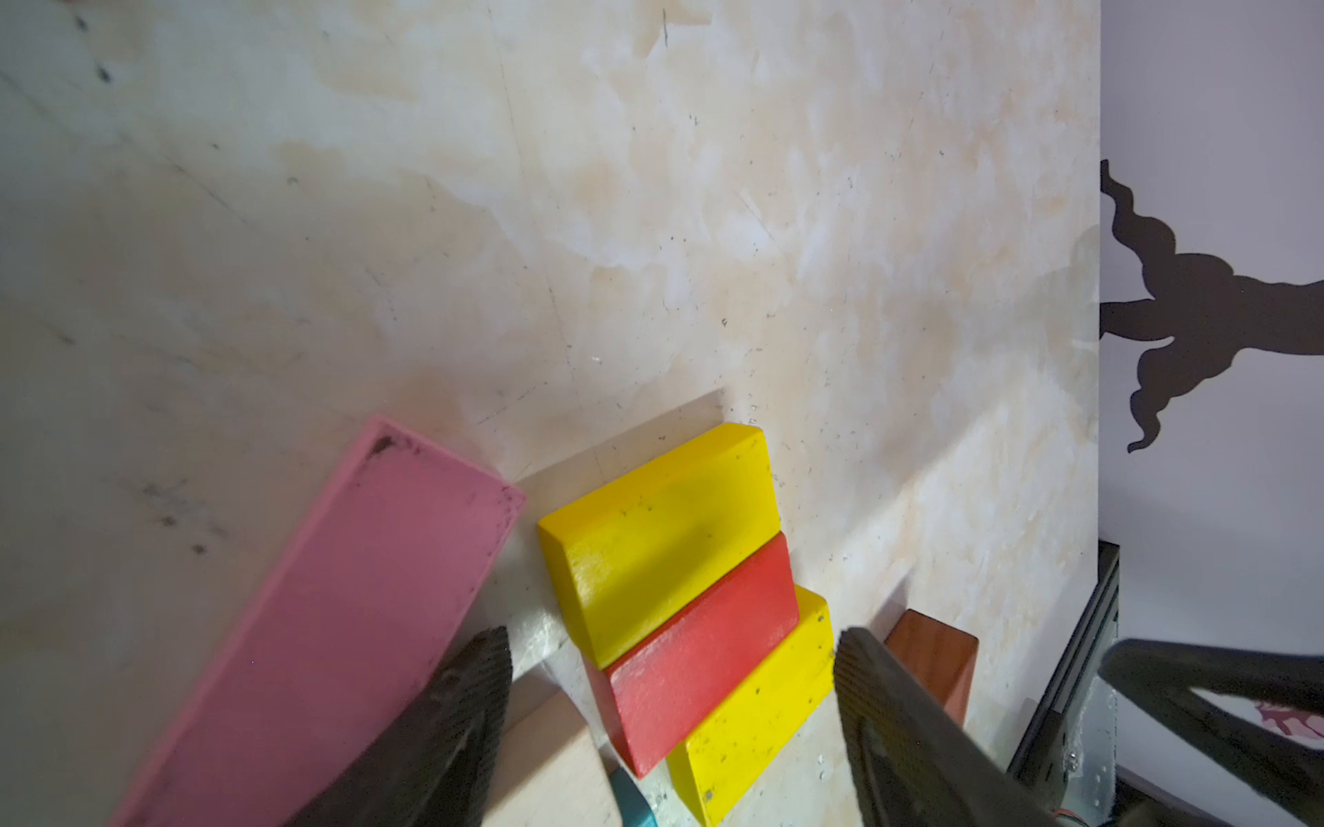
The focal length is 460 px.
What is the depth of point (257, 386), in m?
0.072
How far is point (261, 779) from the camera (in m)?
0.066
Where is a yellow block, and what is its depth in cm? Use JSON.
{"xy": [645, 541], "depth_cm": 10.1}
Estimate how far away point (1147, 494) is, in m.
0.471
